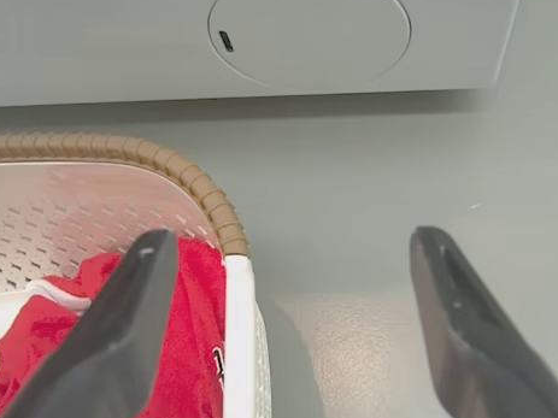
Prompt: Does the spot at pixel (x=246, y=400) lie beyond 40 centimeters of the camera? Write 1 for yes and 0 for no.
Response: 0

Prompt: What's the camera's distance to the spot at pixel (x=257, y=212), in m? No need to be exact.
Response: 0.39 meters

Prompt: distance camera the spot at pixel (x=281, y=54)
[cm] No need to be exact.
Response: 37 centimeters

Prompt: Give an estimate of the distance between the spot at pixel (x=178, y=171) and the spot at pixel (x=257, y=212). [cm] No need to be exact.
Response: 15 centimeters

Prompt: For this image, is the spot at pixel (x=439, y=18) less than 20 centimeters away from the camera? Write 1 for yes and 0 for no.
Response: 0

